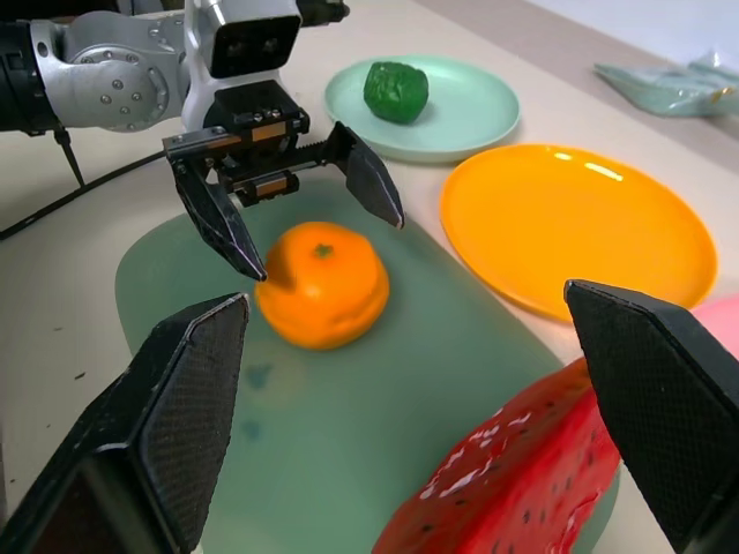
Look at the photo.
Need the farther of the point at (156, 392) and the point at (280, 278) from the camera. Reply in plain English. That would be the point at (280, 278).
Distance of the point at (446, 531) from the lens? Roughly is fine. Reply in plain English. 5 inches from the camera.
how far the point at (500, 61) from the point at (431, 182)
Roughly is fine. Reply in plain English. I'd say 12 inches.
